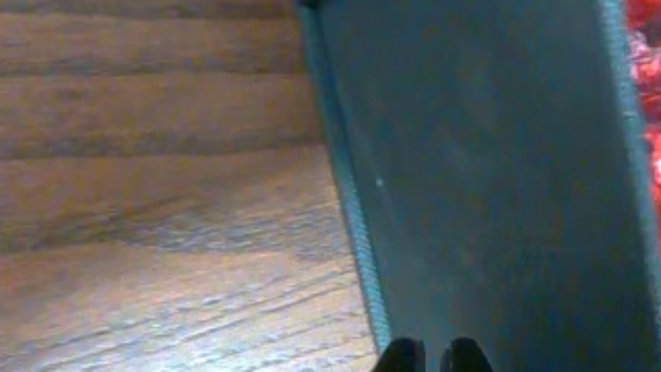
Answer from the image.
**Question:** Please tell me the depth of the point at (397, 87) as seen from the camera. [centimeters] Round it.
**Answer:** I'd say 10 cm.

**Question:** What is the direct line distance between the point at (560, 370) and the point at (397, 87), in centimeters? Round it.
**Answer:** The distance is about 5 cm.

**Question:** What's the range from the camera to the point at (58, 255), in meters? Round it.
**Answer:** I'd estimate 0.12 m.

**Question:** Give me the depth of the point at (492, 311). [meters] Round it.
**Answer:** Around 0.09 m.

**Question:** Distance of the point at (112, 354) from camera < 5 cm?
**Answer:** No

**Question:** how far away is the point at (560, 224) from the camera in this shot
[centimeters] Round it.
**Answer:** About 7 cm from the camera.

